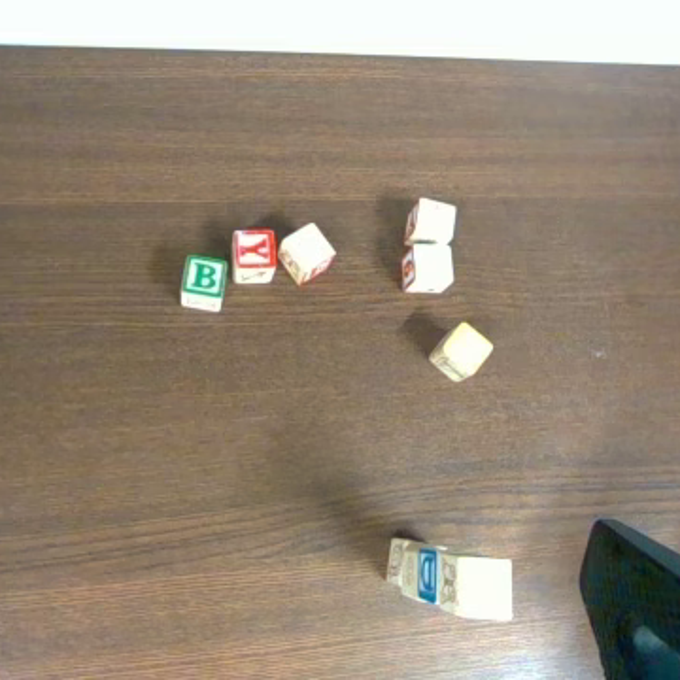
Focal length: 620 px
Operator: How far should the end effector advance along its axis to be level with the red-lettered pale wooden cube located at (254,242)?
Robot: Measured along the approach axis, the fingertips are short of the red-lettered pale wooden cube located at (254,242) by 371 millimeters.
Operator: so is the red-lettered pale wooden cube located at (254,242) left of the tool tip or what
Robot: Yes
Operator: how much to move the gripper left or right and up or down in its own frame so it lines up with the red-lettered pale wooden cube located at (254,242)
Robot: The alignment correction needed for the red-lettered pale wooden cube located at (254,242) in the end effector's frame is 25 millimeters left and 63 millimeters down.
